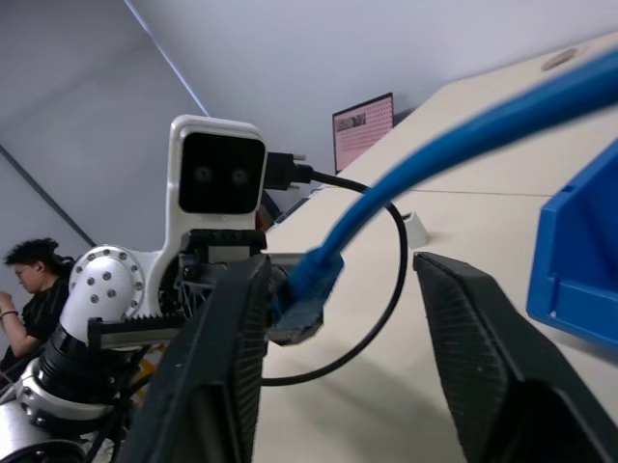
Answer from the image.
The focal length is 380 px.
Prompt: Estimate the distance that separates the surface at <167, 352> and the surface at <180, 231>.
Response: 0.127 metres

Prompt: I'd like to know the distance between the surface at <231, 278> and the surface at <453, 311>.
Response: 0.046 metres

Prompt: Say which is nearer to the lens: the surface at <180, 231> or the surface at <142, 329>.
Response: The surface at <142, 329>

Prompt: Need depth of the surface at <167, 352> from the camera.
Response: 0.064 metres

